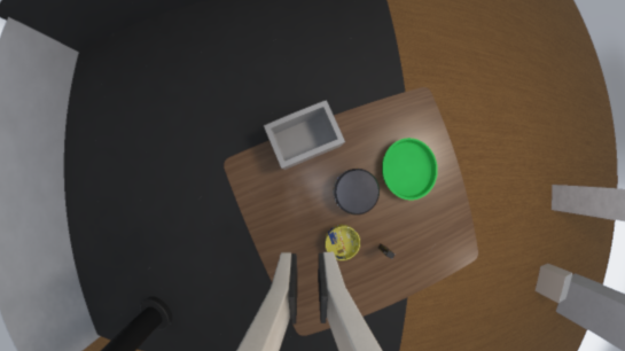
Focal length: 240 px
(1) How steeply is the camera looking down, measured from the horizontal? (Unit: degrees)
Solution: Around 89 degrees.
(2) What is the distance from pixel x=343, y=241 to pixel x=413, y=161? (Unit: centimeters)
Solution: Around 21 cm.
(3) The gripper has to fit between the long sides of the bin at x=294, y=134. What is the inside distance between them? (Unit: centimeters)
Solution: Around 6 cm.
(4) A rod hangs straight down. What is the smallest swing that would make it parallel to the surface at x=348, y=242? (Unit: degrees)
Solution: Around 89 degrees.
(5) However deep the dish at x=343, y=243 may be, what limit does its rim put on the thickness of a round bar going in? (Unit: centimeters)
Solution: Around 6 cm.
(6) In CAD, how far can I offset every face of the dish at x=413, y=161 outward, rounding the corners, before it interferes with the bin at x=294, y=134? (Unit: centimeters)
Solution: Around 9 cm.
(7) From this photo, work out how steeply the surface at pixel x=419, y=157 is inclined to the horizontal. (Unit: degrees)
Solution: Around 1 degree.
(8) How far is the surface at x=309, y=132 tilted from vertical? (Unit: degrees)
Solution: Around 90 degrees.
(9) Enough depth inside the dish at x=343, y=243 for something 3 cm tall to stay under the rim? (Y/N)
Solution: N.
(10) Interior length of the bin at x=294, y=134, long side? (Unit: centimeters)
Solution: Around 10 cm.
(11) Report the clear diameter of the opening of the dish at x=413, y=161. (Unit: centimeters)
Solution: Around 11 cm.
